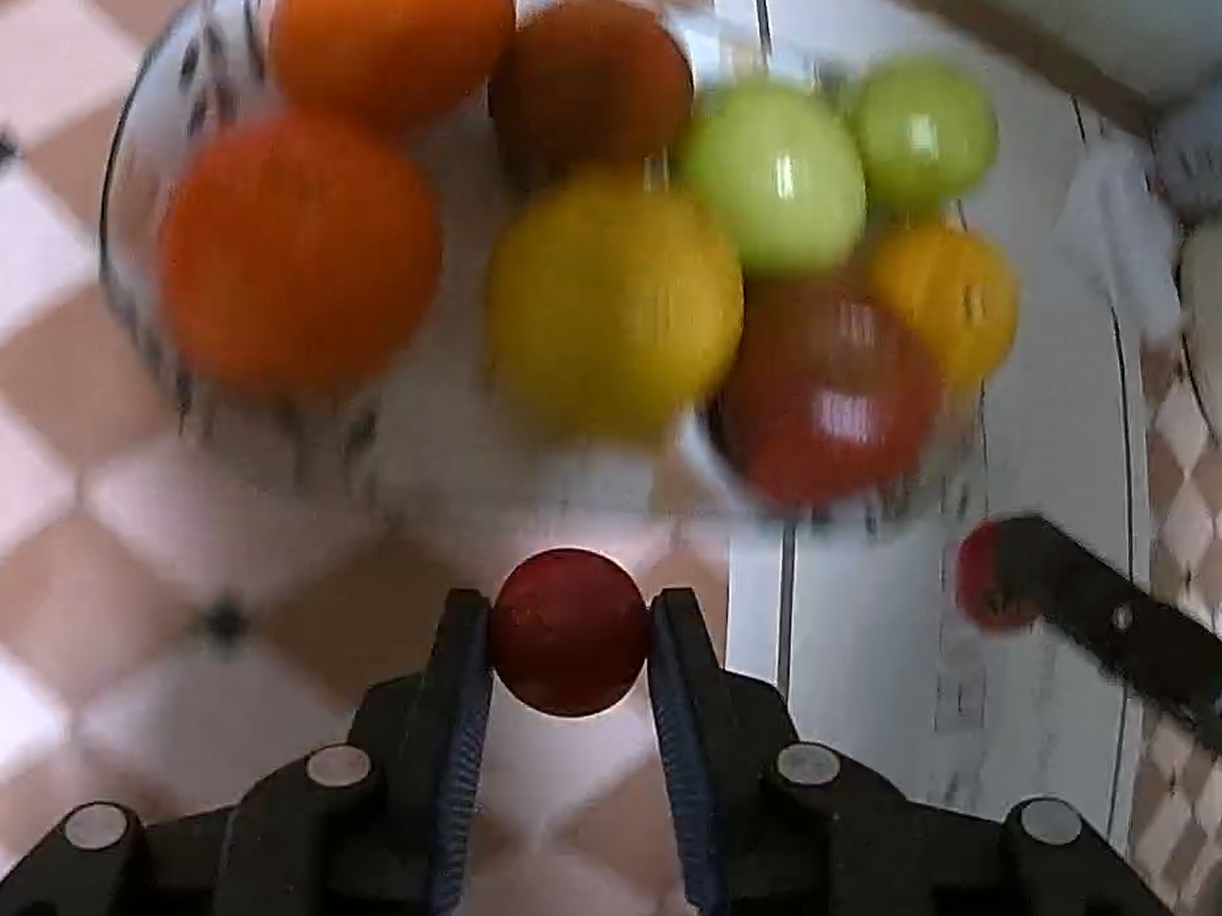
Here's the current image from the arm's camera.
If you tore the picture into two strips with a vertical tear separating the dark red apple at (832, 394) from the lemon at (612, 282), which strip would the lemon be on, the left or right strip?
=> left
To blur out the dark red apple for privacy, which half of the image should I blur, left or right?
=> right
